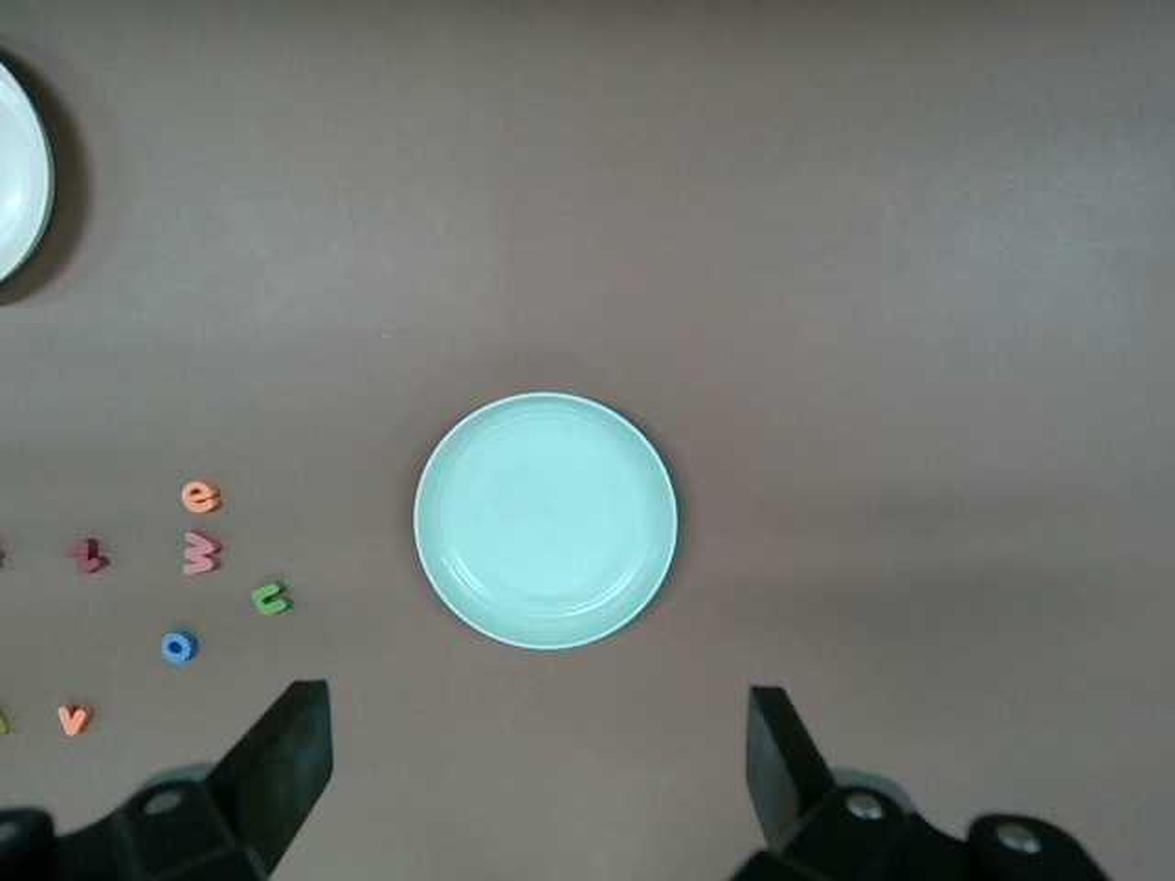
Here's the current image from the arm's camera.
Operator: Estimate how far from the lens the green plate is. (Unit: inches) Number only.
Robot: 22
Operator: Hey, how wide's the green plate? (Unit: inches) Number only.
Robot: 8
